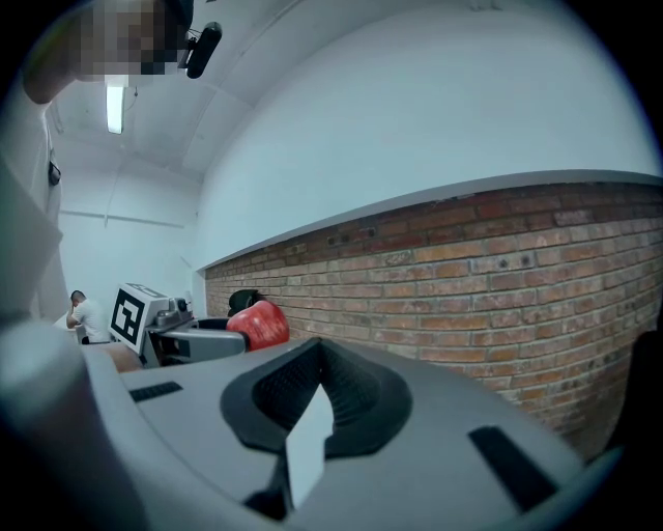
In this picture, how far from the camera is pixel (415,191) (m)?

0.378 m

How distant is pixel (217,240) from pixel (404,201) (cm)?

148.3 cm

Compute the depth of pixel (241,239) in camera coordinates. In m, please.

0.924 m

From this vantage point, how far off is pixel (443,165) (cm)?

32.9 cm

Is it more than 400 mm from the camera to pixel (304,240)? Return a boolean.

true

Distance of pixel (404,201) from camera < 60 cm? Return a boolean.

true

